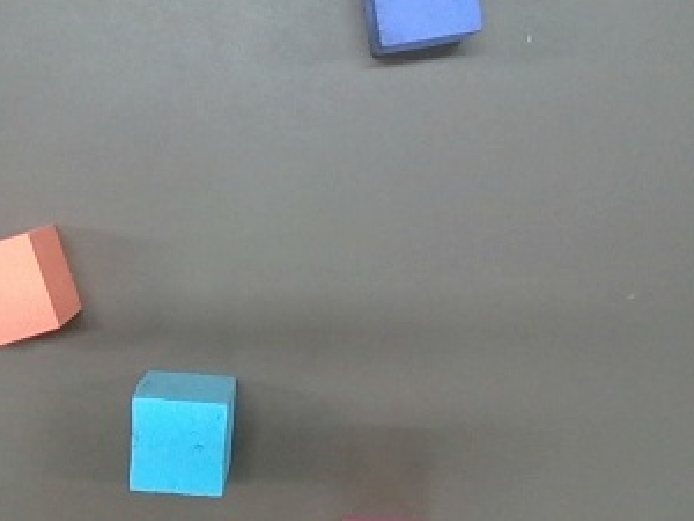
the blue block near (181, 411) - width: 0.060 m
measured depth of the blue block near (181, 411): 0.538 m
